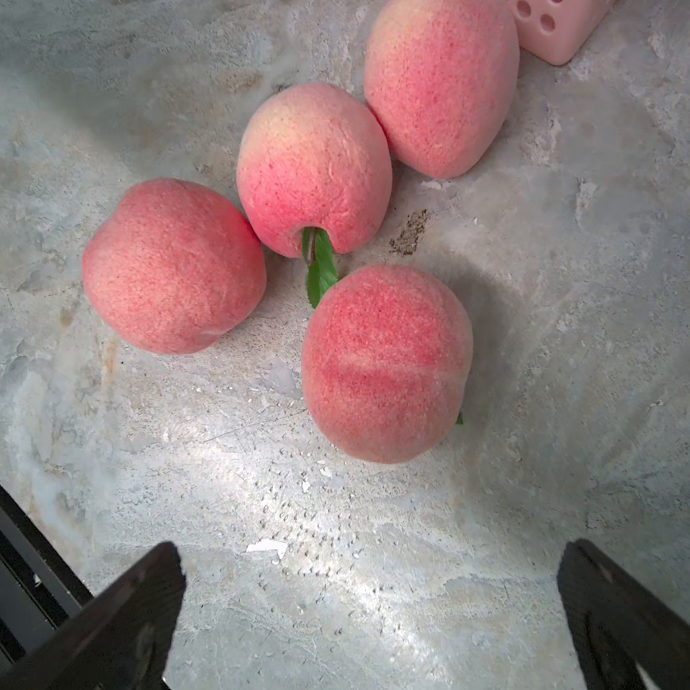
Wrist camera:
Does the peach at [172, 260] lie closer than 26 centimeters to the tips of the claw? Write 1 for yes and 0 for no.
1
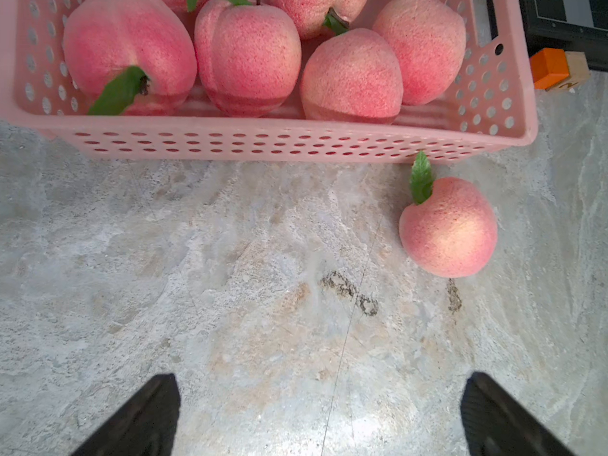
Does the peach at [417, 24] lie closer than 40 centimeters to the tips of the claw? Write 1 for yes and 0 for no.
1
